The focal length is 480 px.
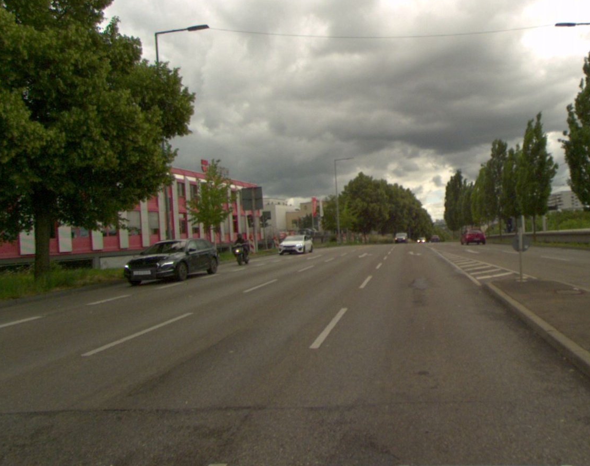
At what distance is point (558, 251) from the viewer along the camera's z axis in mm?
22528

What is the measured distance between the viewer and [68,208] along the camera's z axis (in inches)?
826

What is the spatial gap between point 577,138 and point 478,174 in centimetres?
3478

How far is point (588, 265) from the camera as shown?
14721mm

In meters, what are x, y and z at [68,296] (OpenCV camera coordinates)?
(-6.38, 1.90, 16.45)

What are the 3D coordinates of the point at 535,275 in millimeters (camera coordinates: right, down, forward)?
(7277, 1298, 13179)

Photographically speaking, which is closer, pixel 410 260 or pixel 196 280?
pixel 196 280

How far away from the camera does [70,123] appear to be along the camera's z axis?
15686 mm

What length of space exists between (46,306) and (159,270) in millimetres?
3215

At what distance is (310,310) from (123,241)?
32882 mm

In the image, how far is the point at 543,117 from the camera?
33322 millimetres

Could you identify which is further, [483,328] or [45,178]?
[45,178]

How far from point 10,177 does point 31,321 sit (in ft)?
17.7

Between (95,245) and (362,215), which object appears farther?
(362,215)

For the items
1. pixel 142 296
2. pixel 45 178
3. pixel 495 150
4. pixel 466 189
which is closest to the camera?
pixel 142 296

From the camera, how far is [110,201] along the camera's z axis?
20310 millimetres

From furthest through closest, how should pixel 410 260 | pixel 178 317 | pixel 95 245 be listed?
pixel 95 245, pixel 410 260, pixel 178 317

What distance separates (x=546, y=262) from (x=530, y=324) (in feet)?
40.4

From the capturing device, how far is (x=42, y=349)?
332 inches

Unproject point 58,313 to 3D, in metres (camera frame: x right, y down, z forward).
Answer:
(-5.07, 1.81, 12.55)

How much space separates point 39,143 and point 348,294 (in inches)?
343

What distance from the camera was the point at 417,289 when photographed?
12.0 meters

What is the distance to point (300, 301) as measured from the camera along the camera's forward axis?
36.9 feet
